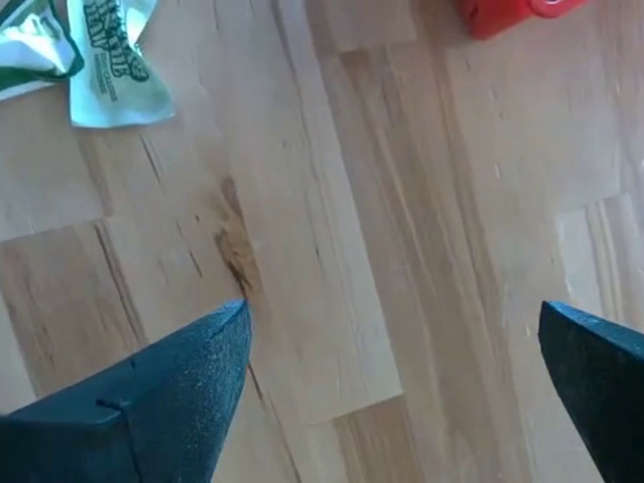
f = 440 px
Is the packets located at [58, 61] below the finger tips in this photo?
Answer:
No.
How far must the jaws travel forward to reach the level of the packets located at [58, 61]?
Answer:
2.6 in along the approach axis.
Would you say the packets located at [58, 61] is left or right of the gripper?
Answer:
Going by the photo, left.
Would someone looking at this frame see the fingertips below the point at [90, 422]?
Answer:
No.
